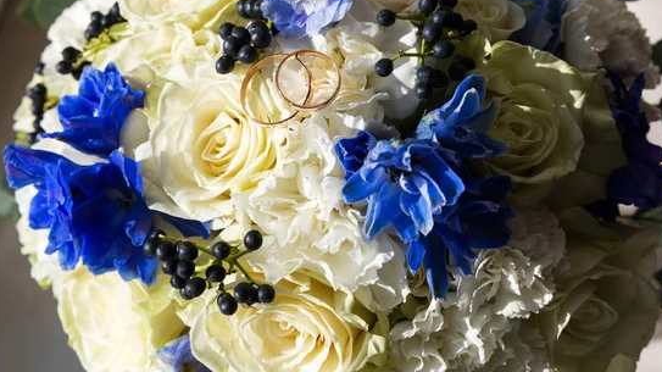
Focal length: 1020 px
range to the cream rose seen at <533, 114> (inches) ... 11.9
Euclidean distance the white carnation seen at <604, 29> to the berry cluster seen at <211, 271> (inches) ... 6.1
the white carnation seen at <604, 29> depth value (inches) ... 13.4
